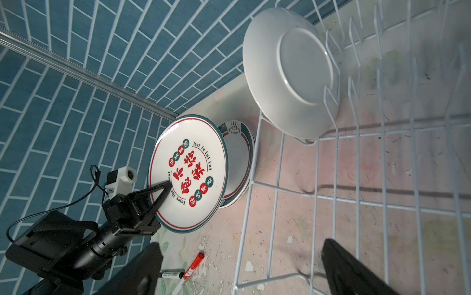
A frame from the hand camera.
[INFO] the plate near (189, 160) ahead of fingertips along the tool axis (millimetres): 212
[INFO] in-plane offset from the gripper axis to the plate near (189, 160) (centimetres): left: 9.2 / down: 6.2
